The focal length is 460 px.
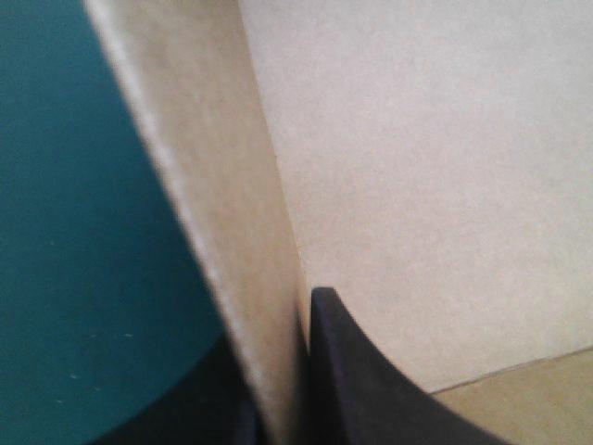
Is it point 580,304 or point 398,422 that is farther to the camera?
point 580,304

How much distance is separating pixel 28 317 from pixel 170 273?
0.056 metres

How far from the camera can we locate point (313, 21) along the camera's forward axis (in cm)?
14.8

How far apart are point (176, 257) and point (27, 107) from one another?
0.230 ft

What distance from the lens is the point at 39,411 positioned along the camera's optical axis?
0.184 m

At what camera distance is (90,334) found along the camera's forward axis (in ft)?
0.577

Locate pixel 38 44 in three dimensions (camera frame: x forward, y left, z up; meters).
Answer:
(0.148, 0.081, 0.050)

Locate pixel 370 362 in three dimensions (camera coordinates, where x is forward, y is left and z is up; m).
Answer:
(0.081, -0.014, -0.029)

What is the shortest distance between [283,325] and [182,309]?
84 mm

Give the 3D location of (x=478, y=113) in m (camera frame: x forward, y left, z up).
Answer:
(0.162, -0.065, 0.030)

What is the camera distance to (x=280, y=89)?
151mm

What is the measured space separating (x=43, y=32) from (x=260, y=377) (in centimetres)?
13.2

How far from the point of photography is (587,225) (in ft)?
0.577

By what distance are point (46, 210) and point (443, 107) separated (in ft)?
0.467

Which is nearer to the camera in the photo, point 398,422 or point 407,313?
point 398,422

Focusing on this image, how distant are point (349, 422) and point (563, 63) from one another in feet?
0.492

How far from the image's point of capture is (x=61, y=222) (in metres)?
0.163

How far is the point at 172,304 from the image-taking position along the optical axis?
0.174m

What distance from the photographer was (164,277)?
17.1 cm

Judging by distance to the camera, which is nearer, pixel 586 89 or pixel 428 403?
pixel 428 403

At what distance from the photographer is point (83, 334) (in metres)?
0.176
